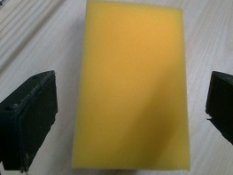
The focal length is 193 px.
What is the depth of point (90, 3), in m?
0.13
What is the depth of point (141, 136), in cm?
11.2
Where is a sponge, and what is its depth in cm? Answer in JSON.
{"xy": [131, 85], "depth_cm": 12.1}
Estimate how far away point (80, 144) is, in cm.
10.7
